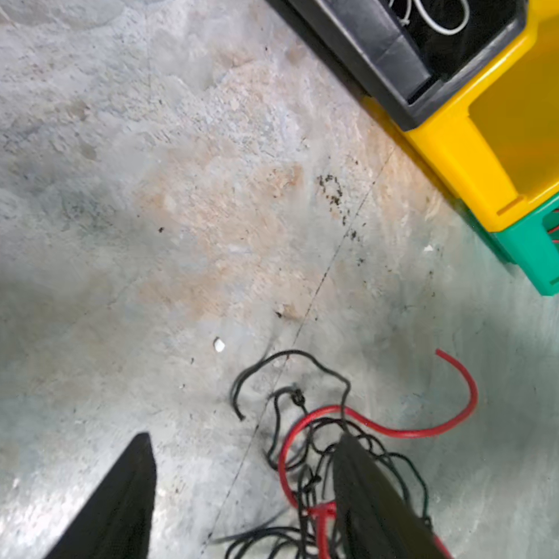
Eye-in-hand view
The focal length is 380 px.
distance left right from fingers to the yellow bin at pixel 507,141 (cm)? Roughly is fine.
20 centimeters right
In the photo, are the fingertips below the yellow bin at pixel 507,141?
yes
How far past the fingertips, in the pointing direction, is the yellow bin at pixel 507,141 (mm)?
218 millimeters
